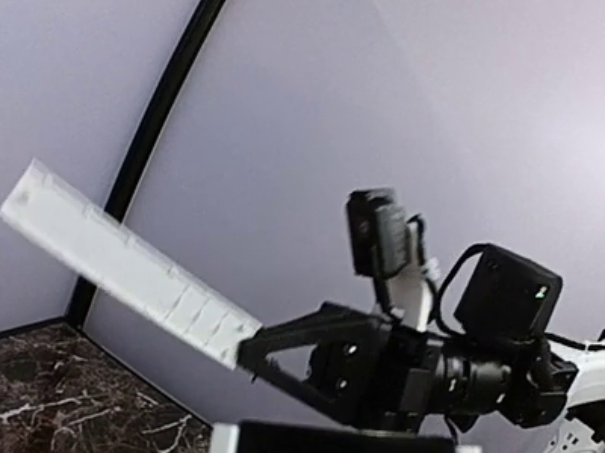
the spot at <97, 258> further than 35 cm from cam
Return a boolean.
false
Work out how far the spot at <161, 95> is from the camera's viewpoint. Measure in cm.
87.5
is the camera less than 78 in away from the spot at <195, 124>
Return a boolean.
true
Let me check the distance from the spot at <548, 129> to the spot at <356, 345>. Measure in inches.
22.5
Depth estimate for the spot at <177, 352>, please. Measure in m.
0.888
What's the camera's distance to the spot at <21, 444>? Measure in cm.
54.1
